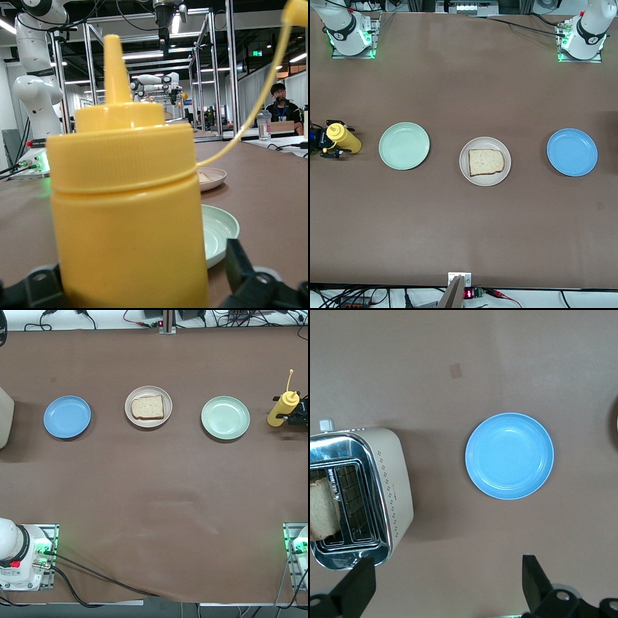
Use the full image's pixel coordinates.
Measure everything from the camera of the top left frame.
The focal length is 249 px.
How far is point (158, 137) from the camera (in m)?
0.076
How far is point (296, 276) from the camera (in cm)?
25.1
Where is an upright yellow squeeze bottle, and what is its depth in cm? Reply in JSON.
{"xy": [127, 212], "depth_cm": 7.3}
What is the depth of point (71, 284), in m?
0.086
